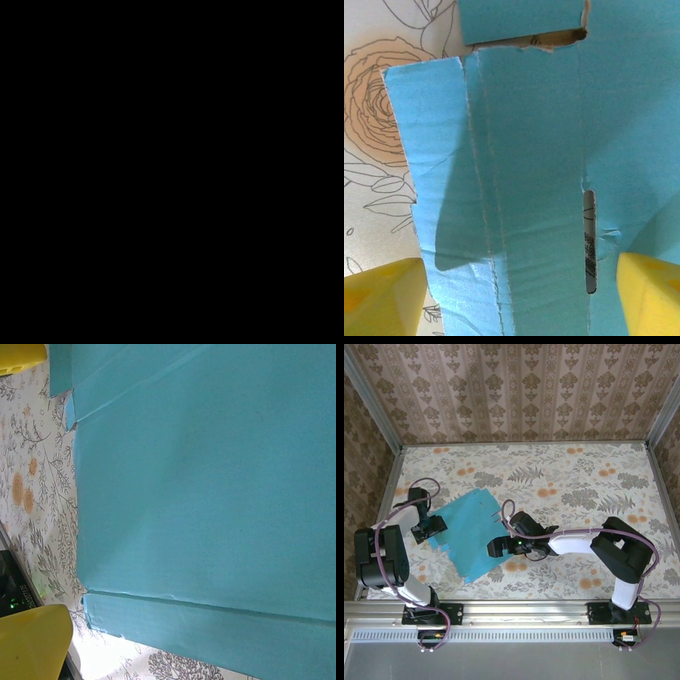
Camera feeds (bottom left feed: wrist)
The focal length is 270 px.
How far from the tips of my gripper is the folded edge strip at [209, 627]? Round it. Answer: About 0.05 m.
